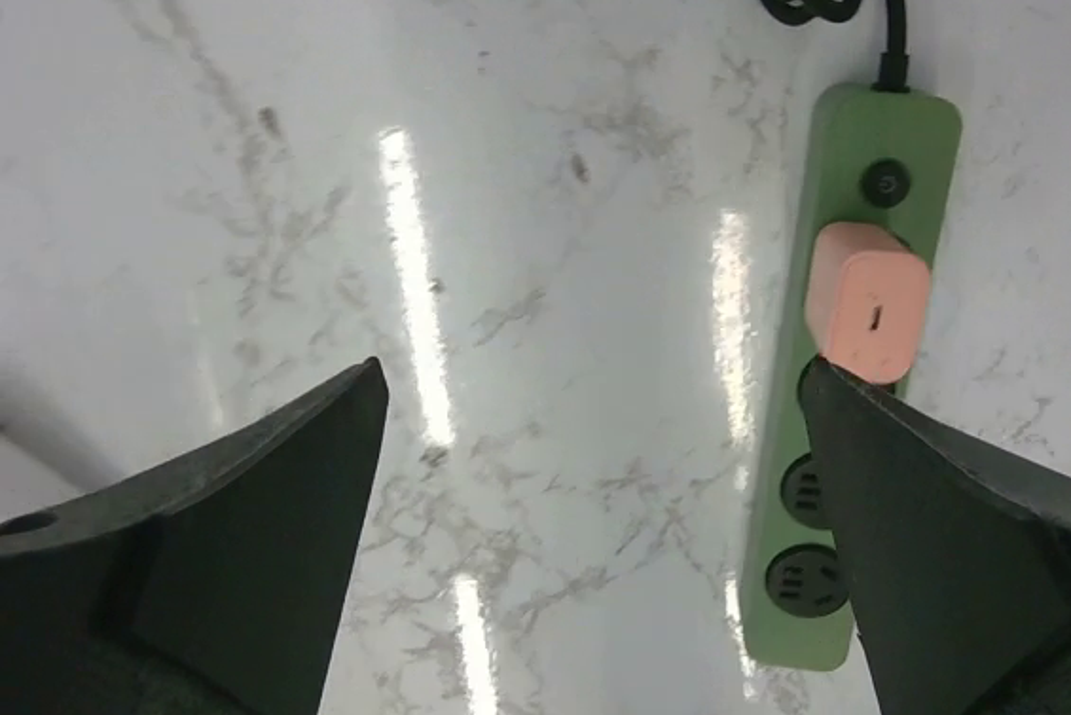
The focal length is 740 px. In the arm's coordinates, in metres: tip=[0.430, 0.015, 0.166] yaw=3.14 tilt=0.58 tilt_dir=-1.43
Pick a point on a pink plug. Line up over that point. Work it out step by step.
Pink plug: pixel (867, 302)
Going straight down, the gripper lands at: (632, 217)
Gap right in the image ~ 0.076 m
Gap up in the image ~ -0.010 m
Image right, in the arm's axes = (cos(yaw), sin(yaw)) = (cos(3.14), sin(3.14)) = (-1.000, 0.002)
Image up, in the arm's axes = (-sin(yaw), cos(yaw)) = (-0.002, -1.000)
Move = gap right * image right + gap up * image up = 0.076 * (-1.000, 0.002) + (-0.010) * (-0.002, -1.000) = (-0.076, 0.010) m
Target = tip + move = (0.430, 0.015) + (-0.076, 0.010) = (0.354, 0.025) m
Length of the move = sqrt((-0.076)**2 + 0.010**2) = 0.077 m
Lined up to begin with (within 0.02 m)? 0.077 >= 0.02, so no
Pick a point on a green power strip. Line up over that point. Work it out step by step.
Green power strip: pixel (848, 135)
Going straight down, the gripper lands at: (632, 217)
Gap right in the image ~ 0.077 m
Gap up in the image ~ 0.036 m
Image right, in the arm's axes = (cos(yaw), sin(yaw)) = (cos(3.14), sin(3.14)) = (-1.000, 0.002)
Image up, in the arm's axes = (-sin(yaw), cos(yaw)) = (-0.002, -1.000)
Move = gap right * image right + gap up * image up = 0.077 * (-1.000, 0.002) + 0.036 * (-0.002, -1.000) = (-0.077, -0.036) m
Target = tip + move = (0.430, 0.015) + (-0.077, -0.036) = (0.353, -0.021) m
Length of the move = sqrt((-0.077)**2 + (-0.036)**2) = 0.085 m
Lined up to begin with (within 0.02 m)? 0.085 >= 0.02, so no
